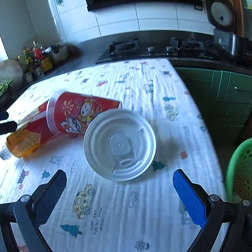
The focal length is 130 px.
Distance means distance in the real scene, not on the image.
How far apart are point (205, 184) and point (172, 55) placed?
2.271 feet

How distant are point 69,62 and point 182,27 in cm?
95.4

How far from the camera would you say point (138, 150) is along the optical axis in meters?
0.183

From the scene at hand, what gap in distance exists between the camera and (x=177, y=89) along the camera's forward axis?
1.036ft

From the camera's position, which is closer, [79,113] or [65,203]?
[65,203]

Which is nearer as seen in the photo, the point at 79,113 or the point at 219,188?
the point at 219,188

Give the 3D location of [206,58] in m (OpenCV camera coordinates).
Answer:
(0.451, -0.378, 0.568)

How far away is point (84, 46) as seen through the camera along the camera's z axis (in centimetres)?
97.8

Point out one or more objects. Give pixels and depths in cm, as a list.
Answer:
- lid (120, 147): 18.4 cm
- cup (80, 114): 19.3 cm

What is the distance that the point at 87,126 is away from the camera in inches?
7.89

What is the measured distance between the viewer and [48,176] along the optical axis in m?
0.183

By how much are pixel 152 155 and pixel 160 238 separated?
0.352ft

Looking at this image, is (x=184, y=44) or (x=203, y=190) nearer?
(x=203, y=190)

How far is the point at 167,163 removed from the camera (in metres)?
0.174

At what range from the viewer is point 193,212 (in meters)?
0.065

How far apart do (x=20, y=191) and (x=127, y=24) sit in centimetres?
119.0

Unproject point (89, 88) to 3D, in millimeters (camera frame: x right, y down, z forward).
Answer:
(-111, -117, 388)

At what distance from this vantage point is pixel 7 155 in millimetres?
192
